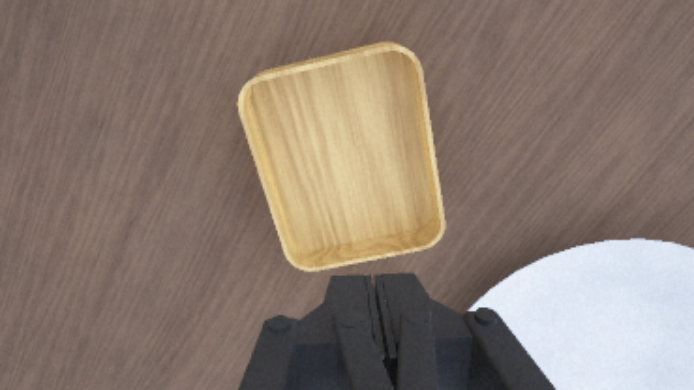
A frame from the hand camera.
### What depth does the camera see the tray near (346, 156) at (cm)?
20.3

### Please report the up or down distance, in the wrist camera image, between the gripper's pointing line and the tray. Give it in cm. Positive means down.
-1.1

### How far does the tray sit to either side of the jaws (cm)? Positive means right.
-0.3

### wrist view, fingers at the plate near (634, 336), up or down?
down

